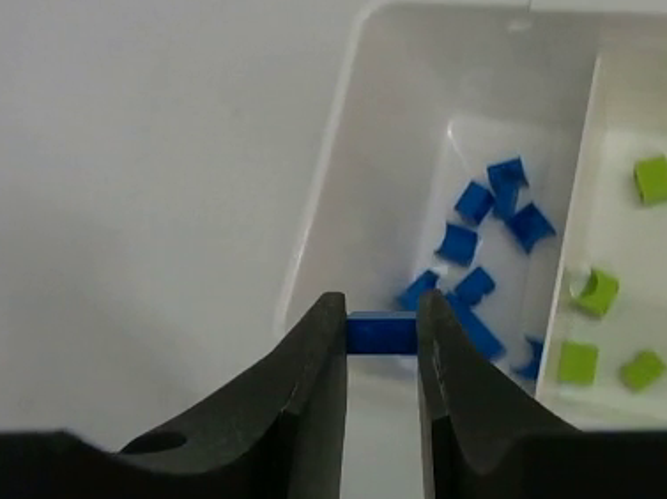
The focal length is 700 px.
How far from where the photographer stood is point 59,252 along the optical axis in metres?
0.411

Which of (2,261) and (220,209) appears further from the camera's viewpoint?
(2,261)

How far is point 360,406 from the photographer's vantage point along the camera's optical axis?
32.1cm

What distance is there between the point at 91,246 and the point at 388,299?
0.186 meters

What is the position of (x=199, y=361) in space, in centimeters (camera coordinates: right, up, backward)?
(-6.6, -5.5, -35.9)

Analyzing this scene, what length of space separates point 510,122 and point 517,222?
50mm

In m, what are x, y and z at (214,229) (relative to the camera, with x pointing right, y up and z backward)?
(-0.061, 0.011, -0.374)

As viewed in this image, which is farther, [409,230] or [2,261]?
[2,261]

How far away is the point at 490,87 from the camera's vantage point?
0.964 feet

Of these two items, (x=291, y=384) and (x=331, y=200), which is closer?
(x=291, y=384)

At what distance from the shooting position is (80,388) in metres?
0.382

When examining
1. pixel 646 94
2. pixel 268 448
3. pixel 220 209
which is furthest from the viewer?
pixel 220 209

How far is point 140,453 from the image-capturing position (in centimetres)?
7.0

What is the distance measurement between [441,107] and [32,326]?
0.836 ft

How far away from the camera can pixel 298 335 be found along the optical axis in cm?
11.6

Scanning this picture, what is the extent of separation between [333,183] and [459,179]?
0.298 ft

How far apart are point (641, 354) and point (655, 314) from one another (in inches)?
0.71

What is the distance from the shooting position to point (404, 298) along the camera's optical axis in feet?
1.016

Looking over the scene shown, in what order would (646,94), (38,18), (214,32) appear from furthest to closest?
(38,18) → (214,32) → (646,94)

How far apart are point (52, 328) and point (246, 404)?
1.119ft

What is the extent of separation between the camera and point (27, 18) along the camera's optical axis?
0.471 m

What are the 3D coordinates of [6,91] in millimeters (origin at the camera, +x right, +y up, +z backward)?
(-206, 101, -461)

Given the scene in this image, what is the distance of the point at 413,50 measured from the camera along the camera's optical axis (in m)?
0.279
